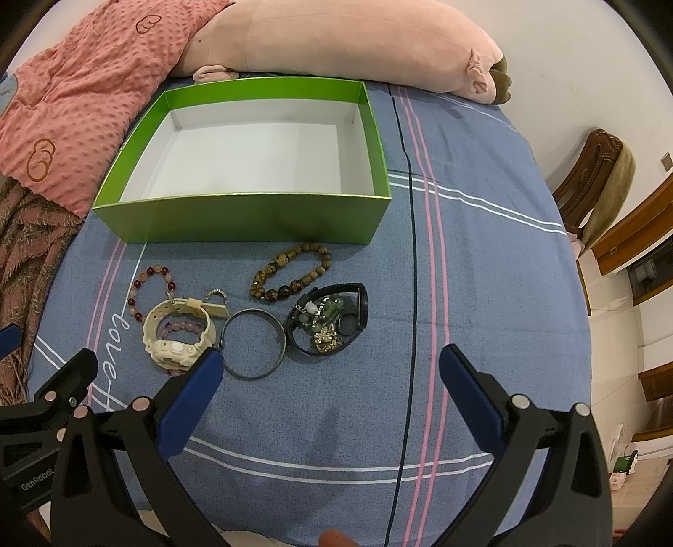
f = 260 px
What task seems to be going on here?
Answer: Putting jewelry and watches into a box.
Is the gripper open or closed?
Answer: It is open.
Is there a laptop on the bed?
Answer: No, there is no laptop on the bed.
how far away is point column 409, row 353 from the camera in this shot
Tell me briefly.
Answer: 0.221 meters from the camera.
